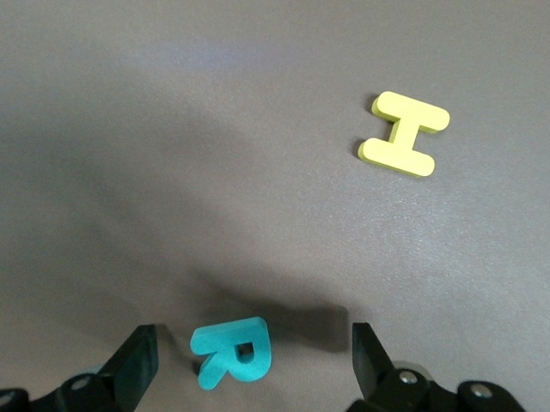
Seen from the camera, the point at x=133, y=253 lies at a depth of 0.148 m.
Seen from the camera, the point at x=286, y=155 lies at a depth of 0.147 m.
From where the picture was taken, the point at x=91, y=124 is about 0.144 m away.
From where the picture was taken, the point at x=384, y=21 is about 0.144 m away.
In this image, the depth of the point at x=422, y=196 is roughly 0.150 m.
